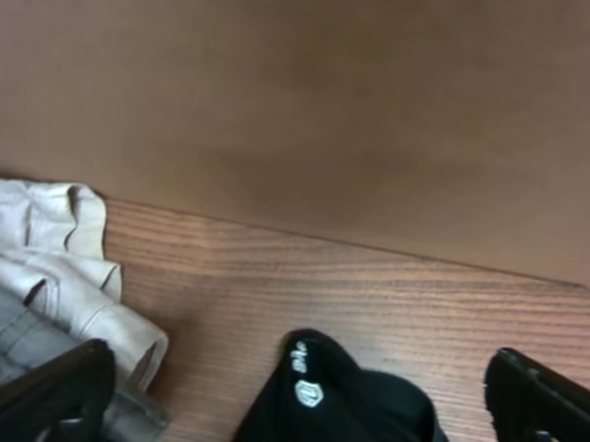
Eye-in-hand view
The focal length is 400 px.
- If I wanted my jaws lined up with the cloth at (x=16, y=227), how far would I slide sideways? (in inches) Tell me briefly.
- Best guess: 8.1 inches left.
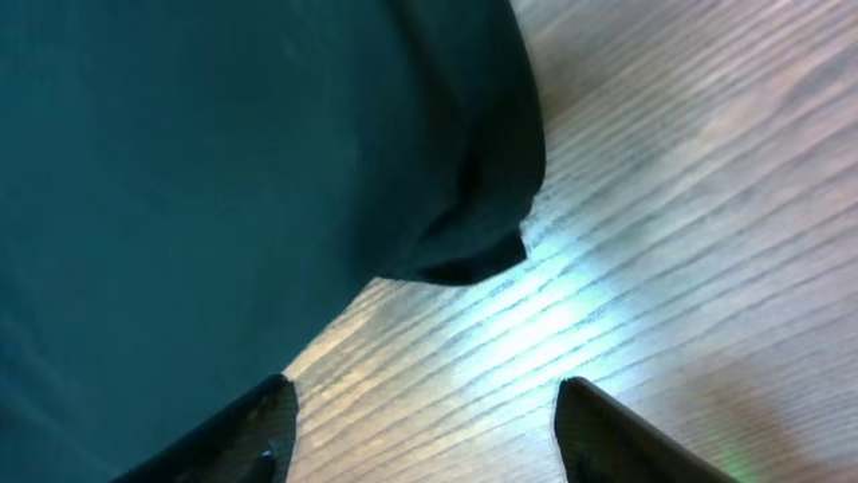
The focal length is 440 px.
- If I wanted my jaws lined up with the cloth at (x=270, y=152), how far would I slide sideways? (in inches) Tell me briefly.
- Best guess: 2.1 inches left.
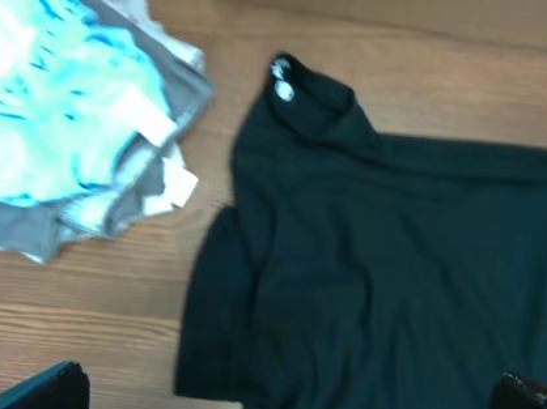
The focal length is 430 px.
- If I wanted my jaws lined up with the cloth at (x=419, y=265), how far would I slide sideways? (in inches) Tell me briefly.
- Best guess: 5.7 inches right.
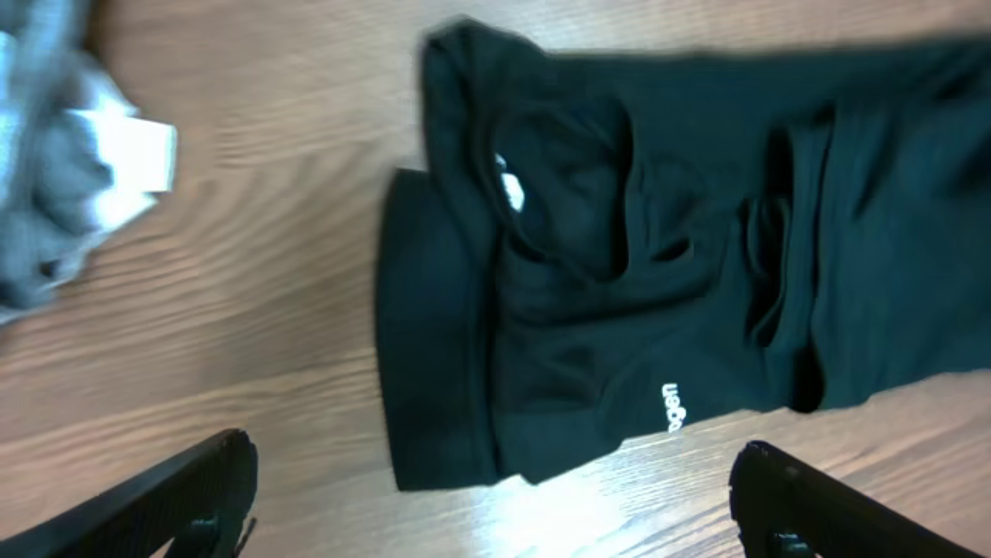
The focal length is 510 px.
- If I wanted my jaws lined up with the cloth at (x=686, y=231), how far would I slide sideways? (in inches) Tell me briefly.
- Best guess: 4.4 inches right.
